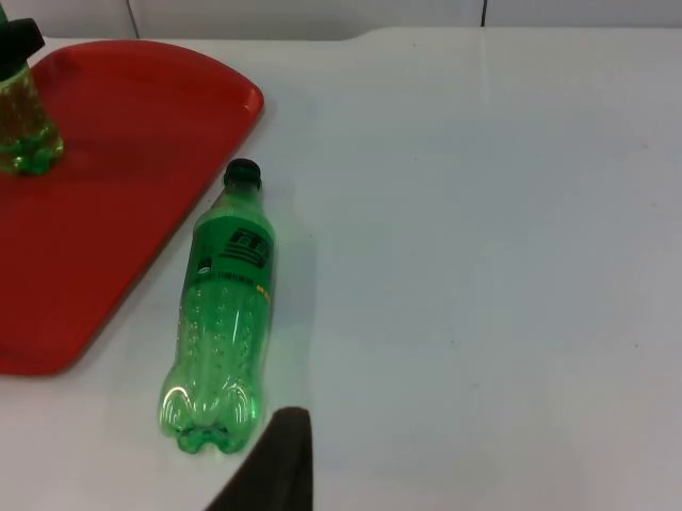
Depth estimate for the surface at (571, 85), please. Measure in metres.
Answer:
I'd say 0.648 meters.
How far off is the surface at (544, 76) from whoever took this picture in metres?
Answer:
That's 0.661 meters.
Along the viewing direction, how far away is the surface at (533, 318) in metres?
Answer:
The surface at (533, 318) sits about 0.471 meters away.
distance camera the surface at (146, 475)
Measure in metres.
Answer:
0.408 meters.
Check whether the surface at (88, 368) lies at a greater depth than the surface at (564, 145). Return a boolean.
Answer:
False
What depth does the camera see the surface at (681, 316) at in metres?
Answer:
About 0.467 meters from the camera.
Measure the straight-line distance from the surface at (564, 145) to the surface at (544, 76). Measure in metres.
Answer:
About 0.108 meters.
